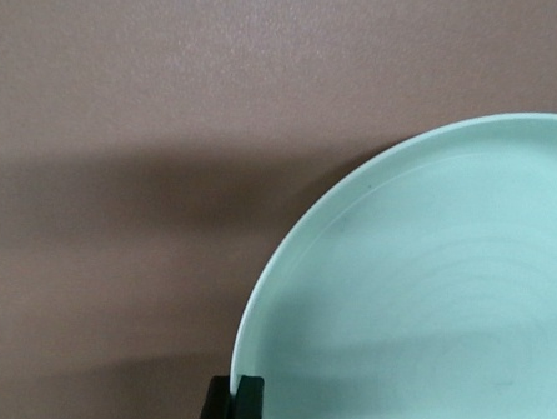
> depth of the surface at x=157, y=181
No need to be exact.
around 16 cm
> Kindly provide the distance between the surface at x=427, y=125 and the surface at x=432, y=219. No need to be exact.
around 3 cm
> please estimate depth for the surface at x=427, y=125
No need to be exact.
around 16 cm
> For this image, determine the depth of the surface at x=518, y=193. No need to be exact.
around 16 cm
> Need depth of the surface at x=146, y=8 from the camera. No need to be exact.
around 15 cm
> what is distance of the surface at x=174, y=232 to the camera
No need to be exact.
around 16 cm
